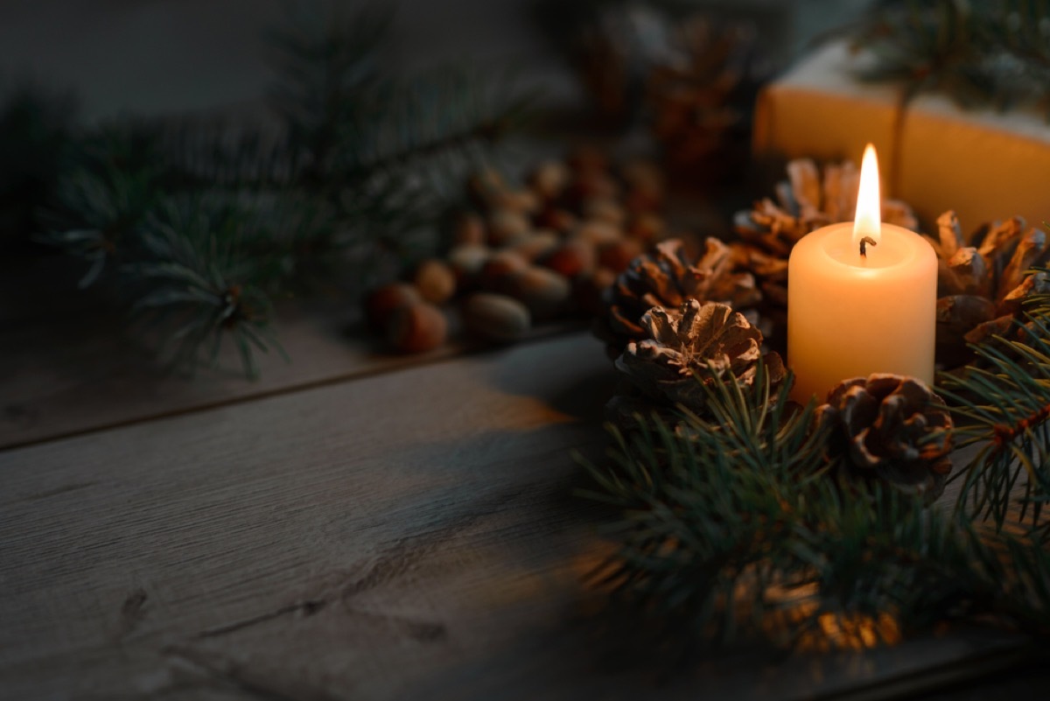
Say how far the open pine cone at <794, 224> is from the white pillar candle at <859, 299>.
about 6.8 cm
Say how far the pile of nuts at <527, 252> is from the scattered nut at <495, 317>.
about 5.8 cm
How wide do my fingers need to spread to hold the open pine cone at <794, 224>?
about 5.4 cm
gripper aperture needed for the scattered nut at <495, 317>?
about 1.8 cm
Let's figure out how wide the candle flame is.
about 0.7 cm
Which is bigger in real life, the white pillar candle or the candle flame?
the white pillar candle
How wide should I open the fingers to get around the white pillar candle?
about 4.8 cm
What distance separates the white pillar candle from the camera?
about 50.1 cm
